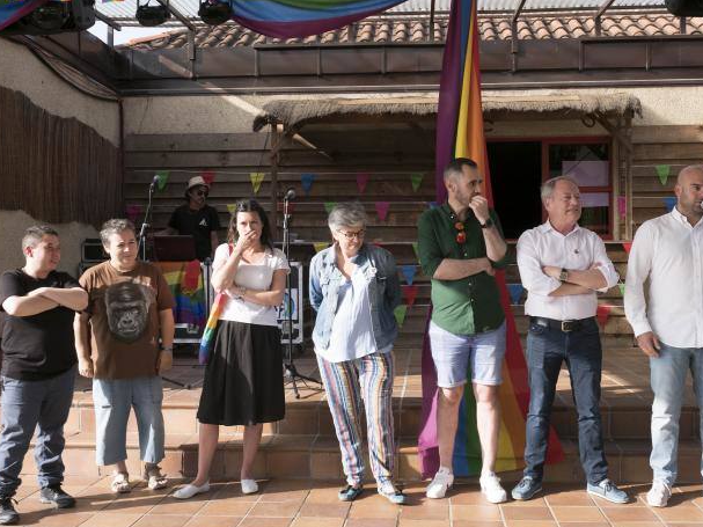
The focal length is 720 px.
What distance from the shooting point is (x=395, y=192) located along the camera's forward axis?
8.63 meters

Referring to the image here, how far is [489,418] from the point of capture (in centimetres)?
390

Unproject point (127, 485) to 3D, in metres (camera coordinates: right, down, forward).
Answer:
(-1.29, 1.28, 4.19)

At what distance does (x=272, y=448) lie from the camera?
4.45 meters

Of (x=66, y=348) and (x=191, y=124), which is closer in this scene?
(x=66, y=348)

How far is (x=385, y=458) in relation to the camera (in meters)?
3.93

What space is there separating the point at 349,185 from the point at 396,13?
204cm

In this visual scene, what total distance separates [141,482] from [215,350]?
39.1 inches

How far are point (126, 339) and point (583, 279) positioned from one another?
8.28 ft

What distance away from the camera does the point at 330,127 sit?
25.4 ft

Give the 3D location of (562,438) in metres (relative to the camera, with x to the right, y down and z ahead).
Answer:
(1.36, 1.12, 4.58)

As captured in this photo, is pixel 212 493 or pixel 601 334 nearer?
pixel 212 493

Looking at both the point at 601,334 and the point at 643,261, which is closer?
the point at 643,261

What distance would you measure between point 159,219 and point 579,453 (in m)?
5.99

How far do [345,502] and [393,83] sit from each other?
5.57 metres

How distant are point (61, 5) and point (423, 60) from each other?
4278 mm

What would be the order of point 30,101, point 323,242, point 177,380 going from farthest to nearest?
point 323,242 > point 30,101 > point 177,380

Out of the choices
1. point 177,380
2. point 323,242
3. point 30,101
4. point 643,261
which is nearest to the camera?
point 643,261

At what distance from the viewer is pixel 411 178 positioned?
28.1 ft

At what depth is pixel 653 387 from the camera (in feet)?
12.7

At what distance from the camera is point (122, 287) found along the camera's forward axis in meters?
4.08

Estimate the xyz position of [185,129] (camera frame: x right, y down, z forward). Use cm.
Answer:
(-197, -160, 865)

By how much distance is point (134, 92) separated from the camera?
8.68 meters
